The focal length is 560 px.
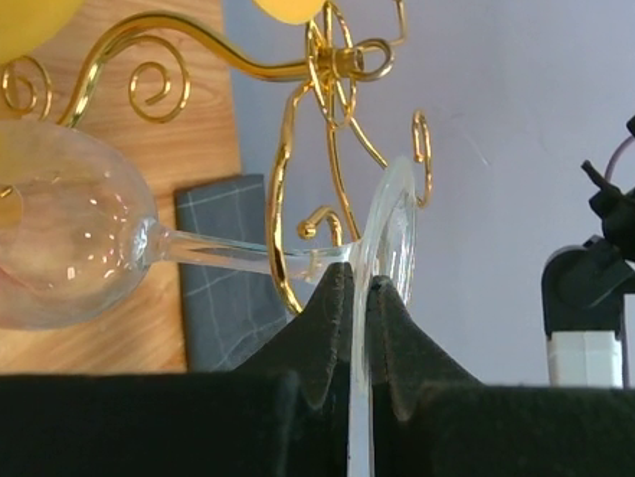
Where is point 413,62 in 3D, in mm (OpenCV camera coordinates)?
(127, -232, 725)

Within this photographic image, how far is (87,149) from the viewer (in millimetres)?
175

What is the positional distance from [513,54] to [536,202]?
18.9 centimetres

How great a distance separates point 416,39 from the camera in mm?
718

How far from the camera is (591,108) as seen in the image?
64.8 centimetres

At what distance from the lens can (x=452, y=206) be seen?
743mm

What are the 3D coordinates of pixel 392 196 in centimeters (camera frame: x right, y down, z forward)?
(2.0, -1.1, 14.8)

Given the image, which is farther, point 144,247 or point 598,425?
point 144,247

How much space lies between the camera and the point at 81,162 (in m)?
0.171

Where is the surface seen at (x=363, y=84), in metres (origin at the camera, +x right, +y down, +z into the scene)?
(0.063, -0.211, 0.759)

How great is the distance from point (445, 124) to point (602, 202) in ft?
1.053

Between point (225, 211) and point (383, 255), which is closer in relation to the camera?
point (383, 255)

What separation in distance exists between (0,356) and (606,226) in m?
0.480

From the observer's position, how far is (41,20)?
16.3cm

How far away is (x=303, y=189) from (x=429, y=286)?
0.755 feet

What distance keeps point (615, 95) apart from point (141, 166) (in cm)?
54.8

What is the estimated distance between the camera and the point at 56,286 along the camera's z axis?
0.168 meters

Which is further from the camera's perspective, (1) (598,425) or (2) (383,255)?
(2) (383,255)

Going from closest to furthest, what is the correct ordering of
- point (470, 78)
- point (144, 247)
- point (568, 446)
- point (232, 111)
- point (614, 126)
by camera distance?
point (568, 446) < point (144, 247) < point (614, 126) < point (470, 78) < point (232, 111)

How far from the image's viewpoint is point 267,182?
82.9 cm

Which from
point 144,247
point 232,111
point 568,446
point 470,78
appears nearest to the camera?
point 568,446

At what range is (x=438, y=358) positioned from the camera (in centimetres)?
8.8

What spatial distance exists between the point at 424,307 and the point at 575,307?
0.373m
